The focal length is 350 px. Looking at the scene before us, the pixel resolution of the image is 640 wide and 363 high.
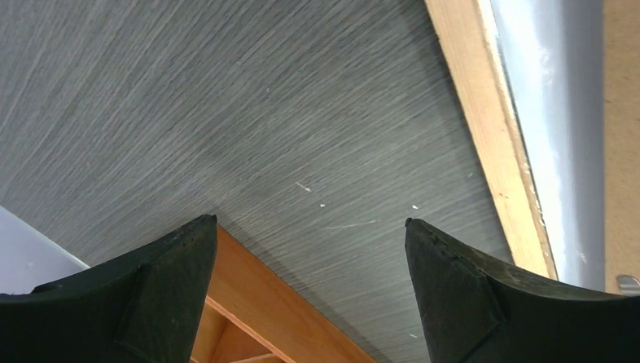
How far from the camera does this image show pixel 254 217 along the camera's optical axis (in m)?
0.24

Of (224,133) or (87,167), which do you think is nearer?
(224,133)

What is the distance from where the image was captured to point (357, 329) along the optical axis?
0.971 ft

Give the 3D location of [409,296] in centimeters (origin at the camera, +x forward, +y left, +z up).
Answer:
(25.8, -6.6, -8.4)

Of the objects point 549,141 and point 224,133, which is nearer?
point 549,141

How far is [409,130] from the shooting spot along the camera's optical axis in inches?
7.02

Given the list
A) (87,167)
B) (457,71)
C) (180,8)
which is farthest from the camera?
(87,167)

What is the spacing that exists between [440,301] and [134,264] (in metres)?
0.09

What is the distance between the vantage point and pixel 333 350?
0.935 feet

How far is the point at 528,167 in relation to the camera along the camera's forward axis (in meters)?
0.17

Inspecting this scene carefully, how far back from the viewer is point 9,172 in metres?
0.26

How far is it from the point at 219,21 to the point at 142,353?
141mm

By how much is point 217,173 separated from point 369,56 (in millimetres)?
118

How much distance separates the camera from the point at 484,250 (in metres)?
0.22

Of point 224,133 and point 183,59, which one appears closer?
point 183,59

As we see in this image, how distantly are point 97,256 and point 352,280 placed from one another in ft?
0.75

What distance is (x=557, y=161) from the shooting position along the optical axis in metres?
0.17

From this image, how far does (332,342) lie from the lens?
0.29 m

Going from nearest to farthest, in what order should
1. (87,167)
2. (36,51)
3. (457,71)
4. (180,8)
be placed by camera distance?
(457,71), (180,8), (36,51), (87,167)

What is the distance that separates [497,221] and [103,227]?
0.29 metres

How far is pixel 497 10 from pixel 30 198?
34.2 centimetres

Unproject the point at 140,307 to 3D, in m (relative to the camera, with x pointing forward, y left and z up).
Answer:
(0.084, 0.043, -0.031)

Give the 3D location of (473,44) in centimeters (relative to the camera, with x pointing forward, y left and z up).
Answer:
(13.2, -5.8, 5.1)
